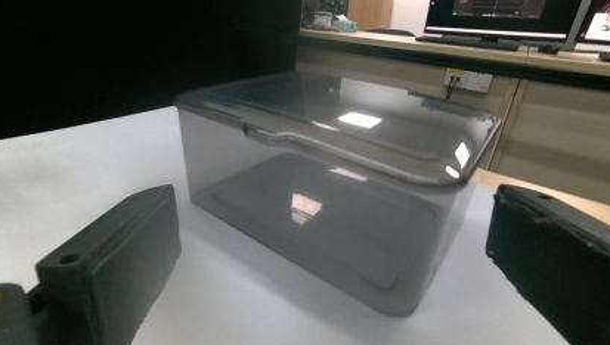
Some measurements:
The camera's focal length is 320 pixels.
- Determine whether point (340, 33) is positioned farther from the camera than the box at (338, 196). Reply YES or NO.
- YES
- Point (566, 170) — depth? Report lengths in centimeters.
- 124.7 centimeters
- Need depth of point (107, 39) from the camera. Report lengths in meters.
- 1.067 meters
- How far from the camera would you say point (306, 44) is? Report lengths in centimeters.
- 130.4 centimeters
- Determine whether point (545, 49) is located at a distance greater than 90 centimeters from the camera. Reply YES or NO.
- YES
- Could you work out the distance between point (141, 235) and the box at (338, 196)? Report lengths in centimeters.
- 13.4 centimeters
